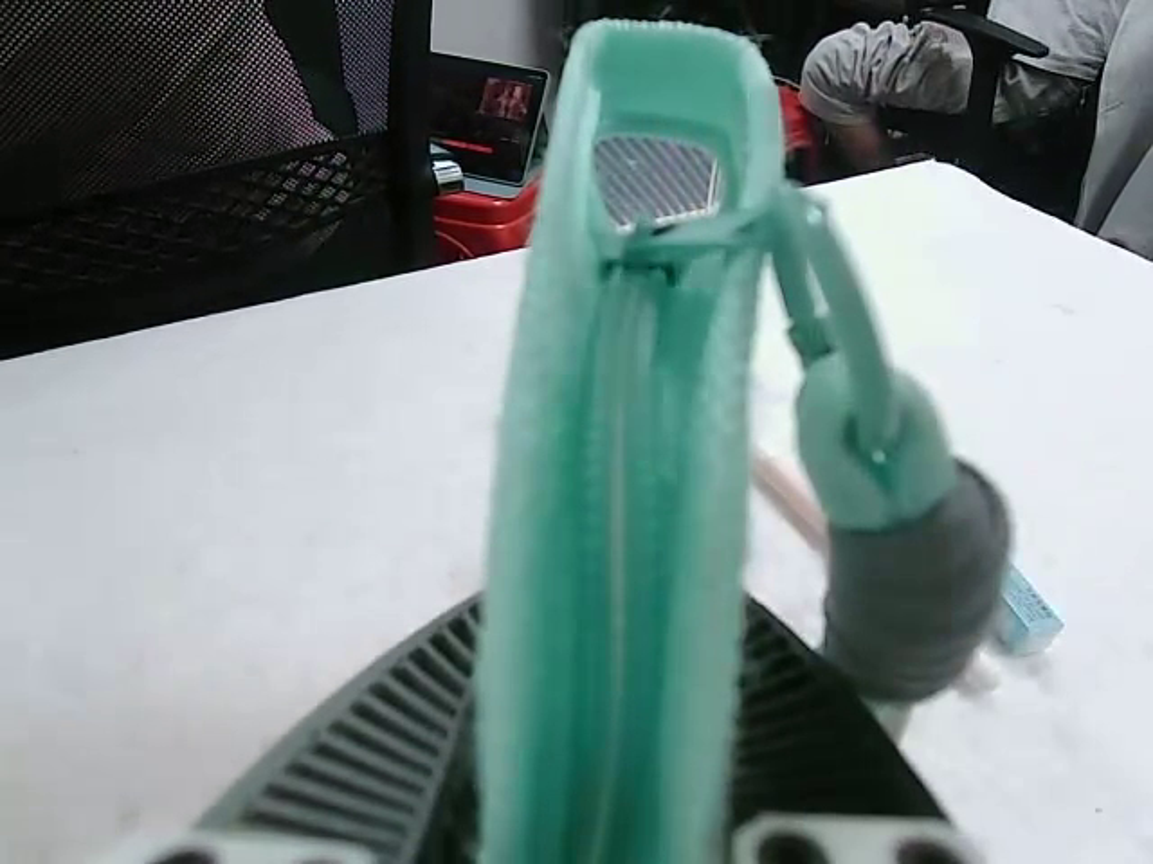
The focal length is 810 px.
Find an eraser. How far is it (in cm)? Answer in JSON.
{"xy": [1027, 625], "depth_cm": 30.6}
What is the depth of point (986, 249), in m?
0.574
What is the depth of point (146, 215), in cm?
63.7
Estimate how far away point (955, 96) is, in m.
1.542
